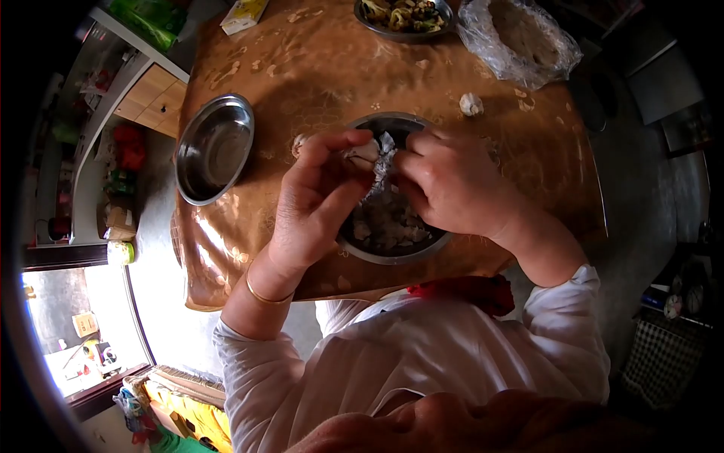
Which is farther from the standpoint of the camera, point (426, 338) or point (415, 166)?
point (426, 338)

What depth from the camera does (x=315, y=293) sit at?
304 millimetres

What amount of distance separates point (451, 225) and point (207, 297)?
41.2 centimetres

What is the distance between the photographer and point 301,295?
1.011 feet

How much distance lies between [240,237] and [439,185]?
0.300 meters

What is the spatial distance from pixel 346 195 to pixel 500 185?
13.4 cm

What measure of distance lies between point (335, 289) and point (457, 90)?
0.341 meters

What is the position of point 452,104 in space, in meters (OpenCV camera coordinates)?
(0.113, -0.178, 0.293)

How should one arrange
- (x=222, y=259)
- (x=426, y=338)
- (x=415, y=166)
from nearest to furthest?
(x=415, y=166)
(x=426, y=338)
(x=222, y=259)

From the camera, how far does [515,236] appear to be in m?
0.192

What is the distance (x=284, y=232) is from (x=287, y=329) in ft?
3.428

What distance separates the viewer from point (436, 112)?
294mm

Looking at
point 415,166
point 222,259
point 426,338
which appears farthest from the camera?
point 222,259

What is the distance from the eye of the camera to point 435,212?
0.201 m

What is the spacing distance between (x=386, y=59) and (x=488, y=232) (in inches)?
11.76

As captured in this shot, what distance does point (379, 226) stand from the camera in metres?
0.264

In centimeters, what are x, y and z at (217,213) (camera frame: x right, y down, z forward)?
(-26.3, -2.1, 32.5)

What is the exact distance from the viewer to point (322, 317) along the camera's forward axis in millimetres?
555

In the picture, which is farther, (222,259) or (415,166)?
(222,259)

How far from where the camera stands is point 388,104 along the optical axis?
0.983 feet

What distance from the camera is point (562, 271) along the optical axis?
20.8 centimetres

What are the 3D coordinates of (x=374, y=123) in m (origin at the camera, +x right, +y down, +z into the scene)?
(0.000, -0.132, 0.281)
